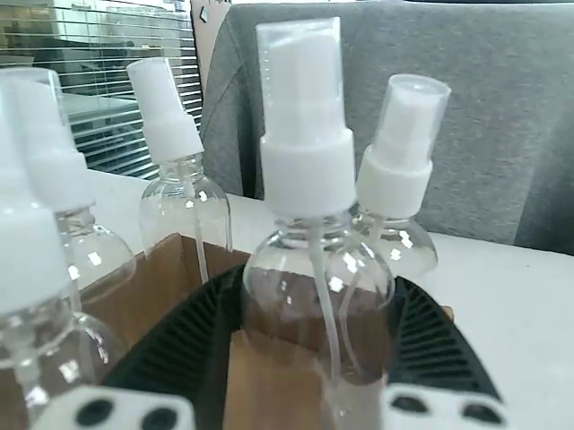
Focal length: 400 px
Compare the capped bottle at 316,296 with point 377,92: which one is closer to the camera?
The capped bottle at 316,296
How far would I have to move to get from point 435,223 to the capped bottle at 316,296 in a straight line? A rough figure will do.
Around 0.31 m
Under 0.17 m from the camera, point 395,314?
Yes
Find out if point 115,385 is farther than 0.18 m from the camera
No
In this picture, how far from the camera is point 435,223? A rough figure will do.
Around 0.39 m
